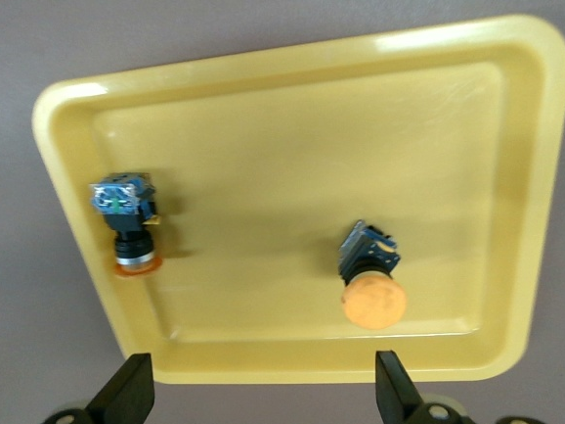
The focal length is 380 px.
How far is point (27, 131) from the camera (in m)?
0.284
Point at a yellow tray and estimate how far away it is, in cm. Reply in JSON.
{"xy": [422, 133], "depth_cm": 25.4}
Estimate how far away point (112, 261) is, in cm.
30.3
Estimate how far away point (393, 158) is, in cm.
26.3
